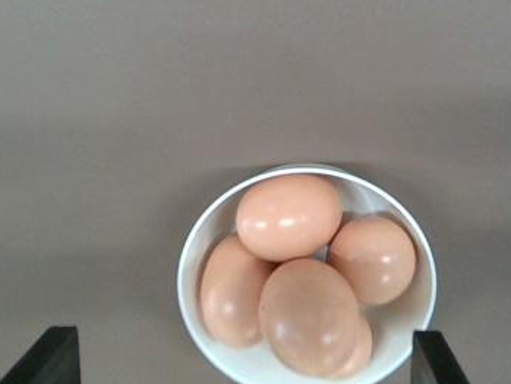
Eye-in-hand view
The brown egg near (308,309) lies to the gripper's right.
The gripper's vertical error to the bowl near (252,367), expressed in its own frame, is 6.5 centimeters down.
From the lens, the bowl is about 27.4 centimeters away.
The gripper's remaining advance to be level with the brown egg near (308,309) is 6.9 centimeters.
